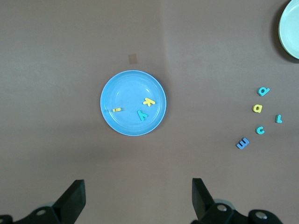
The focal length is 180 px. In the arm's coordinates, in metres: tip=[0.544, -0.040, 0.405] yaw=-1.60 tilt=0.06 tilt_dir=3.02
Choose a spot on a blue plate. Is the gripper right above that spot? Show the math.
Blue plate: at (122, 93)
Going straight down, the gripper lands at: (148, 114)
Gap right in the picture ≈ -0.078 m
Gap up in the picture ≈ 0.069 m
Picture right, in the arm's axes = (cos(yaw), sin(yaw)) = (cos(-1.60), sin(-1.60)) = (-0.029, -1.000)
Picture up, in the arm's axes = (-sin(yaw), cos(yaw)) = (1.000, -0.029)
Move = gap right × picture right + gap up × picture up = -0.078 × (-0.029, -1.000) + 0.069 × (1.000, -0.029) = (0.071, 0.076) m
Target = tip + move = (0.544, -0.040) + (0.071, 0.076) = (0.615, 0.036) m
Distance to move = √(0.071² + 0.076²) = 0.104 m
Lined up (within 0.02 m)? 0.104 ≥ 0.02, so no
